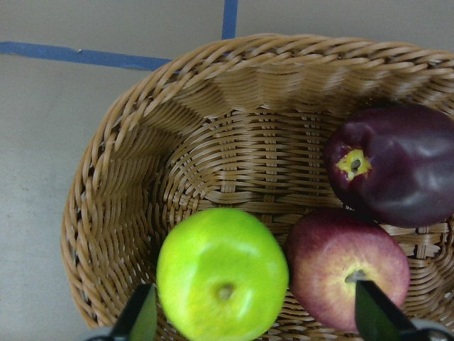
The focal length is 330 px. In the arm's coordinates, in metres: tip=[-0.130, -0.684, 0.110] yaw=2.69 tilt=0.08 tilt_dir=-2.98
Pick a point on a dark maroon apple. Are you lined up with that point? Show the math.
Dark maroon apple: at (388, 158)
Going straight down, the gripper lands at: (247, 271)
Offset right in the picture ≈ 0.083 m
Offset up in the picture ≈ 0.061 m
Picture right, in the arm's axes = (cos(yaw), sin(yaw)) = (cos(2.69), sin(2.69)) = (-0.900, 0.436)
Picture up, in the arm's axes = (-sin(yaw), cos(yaw)) = (-0.436, -0.900)
Move = offset right * picture right + offset up * picture up = 0.083 * (-0.900, 0.436) + 0.061 * (-0.436, -0.900) = (-0.101, -0.019) m
Target = tip + move = (-0.130, -0.684) + (-0.101, -0.019) = (-0.231, -0.703) m
Distance to move = sqrt((-0.101)^2 + (-0.019)^2) = 0.103 m
Lined up (within 0.02 m)? 0.103 >= 0.02, so no
